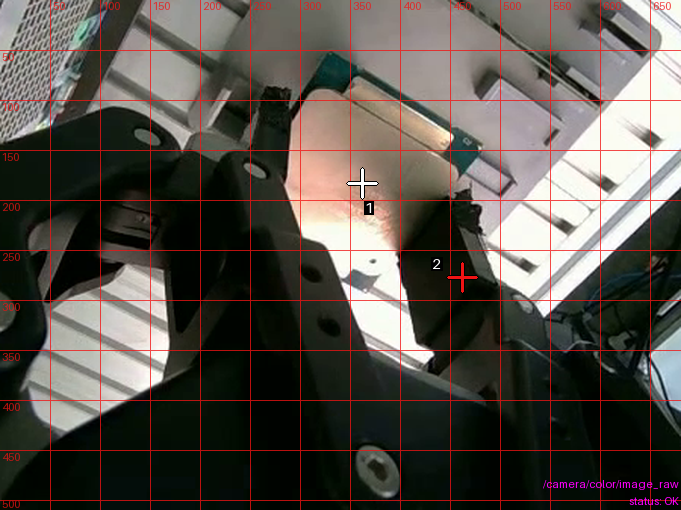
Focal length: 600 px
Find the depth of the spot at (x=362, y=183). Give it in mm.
~146mm.
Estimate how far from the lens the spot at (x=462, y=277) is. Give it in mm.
~134mm.
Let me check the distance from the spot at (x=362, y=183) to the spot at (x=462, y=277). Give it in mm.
~33mm.
